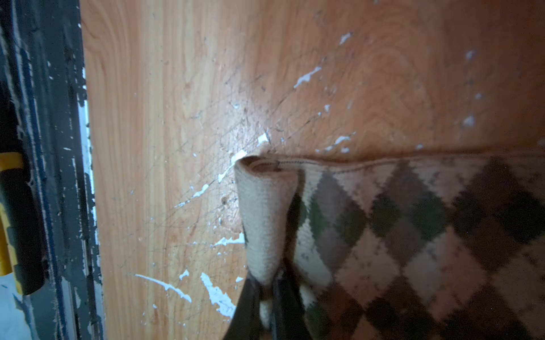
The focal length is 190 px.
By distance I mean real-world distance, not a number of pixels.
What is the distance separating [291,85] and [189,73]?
0.05m

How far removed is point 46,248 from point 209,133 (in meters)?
0.21

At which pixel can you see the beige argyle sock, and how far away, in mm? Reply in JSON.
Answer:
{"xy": [413, 235], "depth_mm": 71}

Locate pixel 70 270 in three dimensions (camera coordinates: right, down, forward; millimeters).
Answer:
(-184, 93, 179)

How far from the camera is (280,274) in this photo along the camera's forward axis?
8.2 cm

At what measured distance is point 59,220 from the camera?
168 millimetres

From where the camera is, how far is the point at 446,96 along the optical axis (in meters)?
0.07

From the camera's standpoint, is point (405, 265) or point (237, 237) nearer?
point (405, 265)

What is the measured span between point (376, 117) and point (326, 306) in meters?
0.08

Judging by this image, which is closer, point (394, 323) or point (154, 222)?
point (394, 323)

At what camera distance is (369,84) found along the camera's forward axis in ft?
0.24

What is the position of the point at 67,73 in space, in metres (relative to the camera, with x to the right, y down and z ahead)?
(-0.138, -0.059, 0.132)

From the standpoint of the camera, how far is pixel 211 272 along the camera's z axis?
117mm

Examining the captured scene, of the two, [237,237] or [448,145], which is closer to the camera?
[448,145]

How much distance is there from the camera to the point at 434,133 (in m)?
0.07

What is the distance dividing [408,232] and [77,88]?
207 millimetres

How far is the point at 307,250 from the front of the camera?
3.24 inches

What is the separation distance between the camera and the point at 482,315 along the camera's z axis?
6.7 cm
